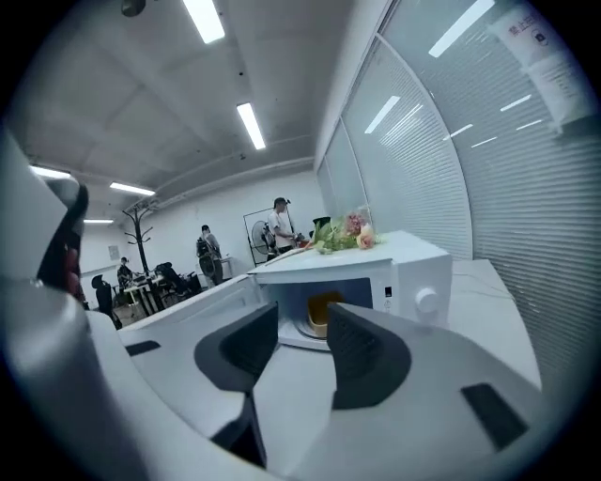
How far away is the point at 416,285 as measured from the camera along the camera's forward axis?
0.211 m

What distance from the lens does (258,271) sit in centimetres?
38.4

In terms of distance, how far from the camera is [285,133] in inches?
140.94

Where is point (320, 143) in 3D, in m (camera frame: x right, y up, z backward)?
(0.417, 2.054, -2.753)

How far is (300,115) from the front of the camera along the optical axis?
9.472 ft

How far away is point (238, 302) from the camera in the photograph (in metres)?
0.339

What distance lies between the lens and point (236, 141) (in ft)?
11.195

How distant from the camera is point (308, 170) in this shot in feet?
13.849

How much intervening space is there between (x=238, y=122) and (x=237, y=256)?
3.789 metres

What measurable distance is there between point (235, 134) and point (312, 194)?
2.794 metres

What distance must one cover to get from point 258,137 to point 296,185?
1.982 meters

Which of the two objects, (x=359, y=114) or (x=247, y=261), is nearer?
(x=359, y=114)

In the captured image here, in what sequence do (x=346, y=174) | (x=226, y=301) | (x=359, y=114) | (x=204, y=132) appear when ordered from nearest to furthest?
(x=226, y=301) < (x=359, y=114) < (x=346, y=174) < (x=204, y=132)

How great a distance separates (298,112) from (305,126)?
62.4 centimetres

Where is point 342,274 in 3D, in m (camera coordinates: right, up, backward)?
(0.085, -0.078, -0.285)

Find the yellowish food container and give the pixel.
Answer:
(320, 310)

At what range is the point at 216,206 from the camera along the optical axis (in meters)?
4.253

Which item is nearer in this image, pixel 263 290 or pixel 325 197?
pixel 263 290
